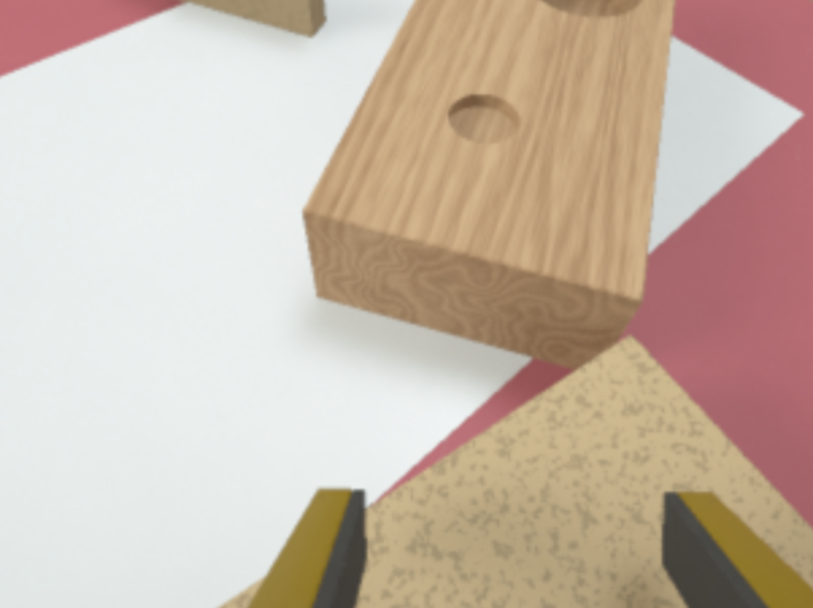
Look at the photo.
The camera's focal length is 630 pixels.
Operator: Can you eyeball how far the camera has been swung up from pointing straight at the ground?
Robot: 31 deg
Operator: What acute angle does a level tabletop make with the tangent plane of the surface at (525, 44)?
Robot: 0 deg
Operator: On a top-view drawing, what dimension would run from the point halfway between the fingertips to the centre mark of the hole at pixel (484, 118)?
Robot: 107 millimeters
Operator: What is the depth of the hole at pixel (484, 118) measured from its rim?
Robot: 5 millimeters
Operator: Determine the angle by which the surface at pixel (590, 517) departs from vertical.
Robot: 90 deg
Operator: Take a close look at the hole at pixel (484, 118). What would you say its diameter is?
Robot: 20 millimeters
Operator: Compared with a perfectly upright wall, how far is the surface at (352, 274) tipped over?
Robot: 0 deg
